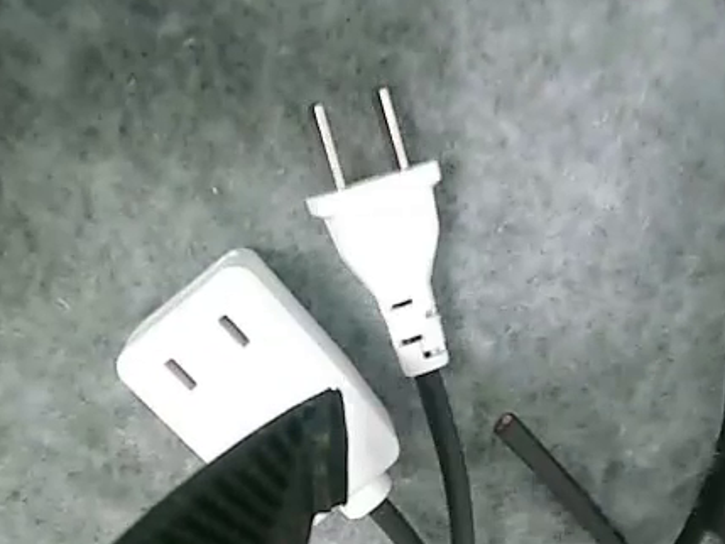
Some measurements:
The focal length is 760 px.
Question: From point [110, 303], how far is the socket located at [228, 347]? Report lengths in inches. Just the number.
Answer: 1.1

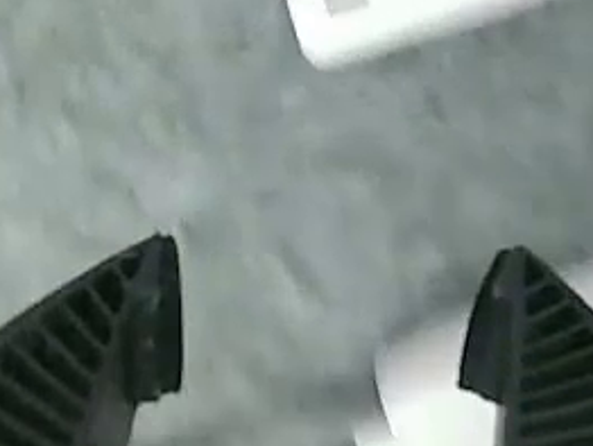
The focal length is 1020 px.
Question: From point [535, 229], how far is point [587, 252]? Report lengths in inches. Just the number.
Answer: 0.4

